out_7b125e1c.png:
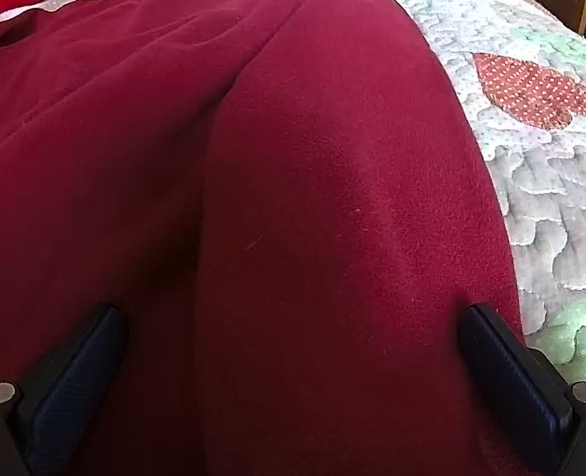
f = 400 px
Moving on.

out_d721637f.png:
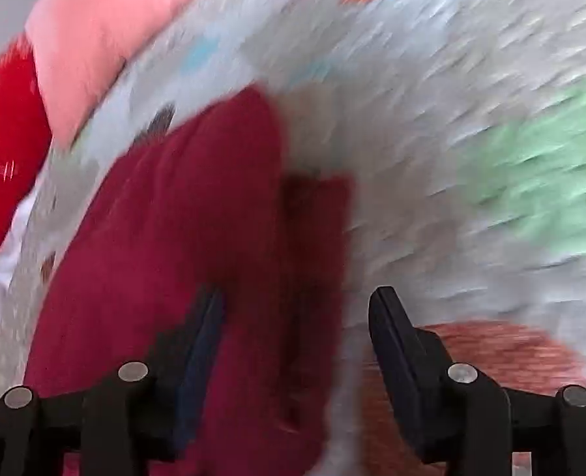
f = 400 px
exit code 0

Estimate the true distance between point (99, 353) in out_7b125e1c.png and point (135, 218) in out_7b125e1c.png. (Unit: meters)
about 0.055 metres
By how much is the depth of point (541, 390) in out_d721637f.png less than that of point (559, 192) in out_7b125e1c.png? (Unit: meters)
0.034 metres
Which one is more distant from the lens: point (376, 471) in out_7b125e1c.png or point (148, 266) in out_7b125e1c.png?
point (148, 266) in out_7b125e1c.png
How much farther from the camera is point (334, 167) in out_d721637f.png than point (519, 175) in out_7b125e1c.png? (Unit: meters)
0.051 metres
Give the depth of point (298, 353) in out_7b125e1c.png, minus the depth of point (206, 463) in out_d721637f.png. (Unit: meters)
-0.055 metres
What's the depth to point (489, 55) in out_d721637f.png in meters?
about 0.169 metres
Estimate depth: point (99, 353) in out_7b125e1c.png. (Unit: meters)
about 0.092 metres
